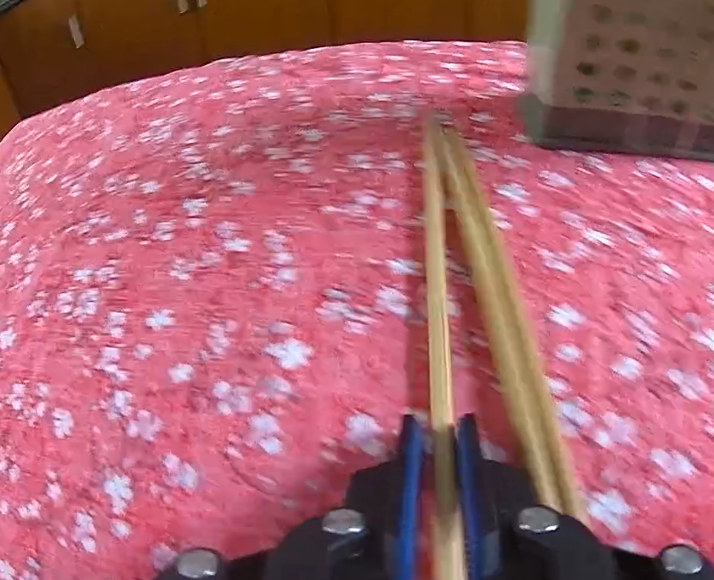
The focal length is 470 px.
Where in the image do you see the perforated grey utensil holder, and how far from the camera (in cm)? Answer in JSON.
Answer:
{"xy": [660, 37], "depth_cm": 15.4}

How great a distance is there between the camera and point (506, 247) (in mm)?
170

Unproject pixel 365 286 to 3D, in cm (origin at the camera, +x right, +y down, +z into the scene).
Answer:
(0.3, -0.1, 16.5)

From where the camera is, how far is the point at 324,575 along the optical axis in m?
0.07

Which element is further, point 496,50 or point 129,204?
point 496,50

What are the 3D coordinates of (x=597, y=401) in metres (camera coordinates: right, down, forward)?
(0.071, 0.033, 0.125)

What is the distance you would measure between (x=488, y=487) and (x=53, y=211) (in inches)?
10.47

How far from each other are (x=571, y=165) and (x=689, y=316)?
94 millimetres

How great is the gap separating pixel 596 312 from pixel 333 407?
93 mm

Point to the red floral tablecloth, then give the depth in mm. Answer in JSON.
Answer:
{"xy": [133, 290], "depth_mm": 179}

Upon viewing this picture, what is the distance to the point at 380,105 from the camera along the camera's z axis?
0.816 feet

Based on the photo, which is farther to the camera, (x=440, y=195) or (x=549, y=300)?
(x=440, y=195)

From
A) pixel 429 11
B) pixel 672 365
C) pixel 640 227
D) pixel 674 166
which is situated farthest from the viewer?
pixel 429 11

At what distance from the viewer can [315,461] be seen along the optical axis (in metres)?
0.13

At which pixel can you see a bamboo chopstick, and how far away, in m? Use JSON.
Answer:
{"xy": [437, 277], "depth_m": 0.160}

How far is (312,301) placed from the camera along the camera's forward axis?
16.3cm

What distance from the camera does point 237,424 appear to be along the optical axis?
136 millimetres

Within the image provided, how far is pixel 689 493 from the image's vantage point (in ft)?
0.33

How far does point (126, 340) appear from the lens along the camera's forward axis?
163mm

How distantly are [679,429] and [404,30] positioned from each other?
1316mm
